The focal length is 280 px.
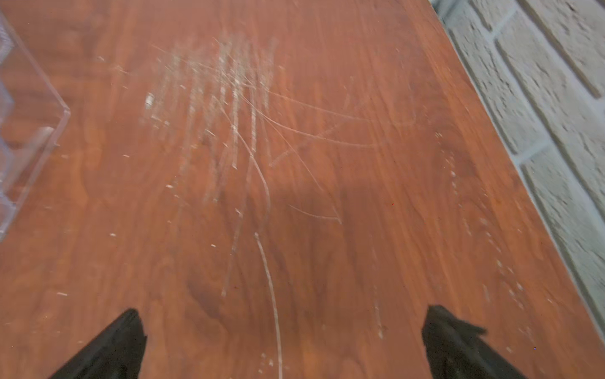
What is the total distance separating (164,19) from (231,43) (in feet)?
0.252

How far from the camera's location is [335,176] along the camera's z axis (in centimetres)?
24.4

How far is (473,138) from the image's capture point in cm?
30.1

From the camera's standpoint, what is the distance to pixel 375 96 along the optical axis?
0.965 ft

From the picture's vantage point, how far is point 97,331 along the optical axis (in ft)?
0.550

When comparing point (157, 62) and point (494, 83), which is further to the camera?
point (494, 83)

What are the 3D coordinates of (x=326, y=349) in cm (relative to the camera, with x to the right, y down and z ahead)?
(1.4, 9.3, 19.1)

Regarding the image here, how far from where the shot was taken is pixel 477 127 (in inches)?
12.22

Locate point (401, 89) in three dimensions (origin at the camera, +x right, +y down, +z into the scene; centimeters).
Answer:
(10.6, -10.3, 30.8)

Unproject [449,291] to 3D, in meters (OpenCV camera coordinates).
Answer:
(0.107, 0.068, 0.224)

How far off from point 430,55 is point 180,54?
0.289 m

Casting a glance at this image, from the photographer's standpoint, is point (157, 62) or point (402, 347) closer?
point (402, 347)

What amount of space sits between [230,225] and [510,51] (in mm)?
341

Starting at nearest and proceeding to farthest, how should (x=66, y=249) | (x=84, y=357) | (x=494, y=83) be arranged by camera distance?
(x=84, y=357) → (x=66, y=249) → (x=494, y=83)

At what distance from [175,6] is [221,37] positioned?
68 mm

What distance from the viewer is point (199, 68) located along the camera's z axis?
26.2cm

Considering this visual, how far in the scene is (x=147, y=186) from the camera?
8.12 inches

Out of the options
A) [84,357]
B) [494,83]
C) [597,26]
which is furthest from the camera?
[494,83]

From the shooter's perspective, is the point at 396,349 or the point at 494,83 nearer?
the point at 396,349

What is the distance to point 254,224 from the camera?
213 millimetres

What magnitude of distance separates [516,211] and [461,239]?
74 mm

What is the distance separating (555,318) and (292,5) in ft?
1.234

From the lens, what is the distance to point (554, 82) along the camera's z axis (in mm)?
277
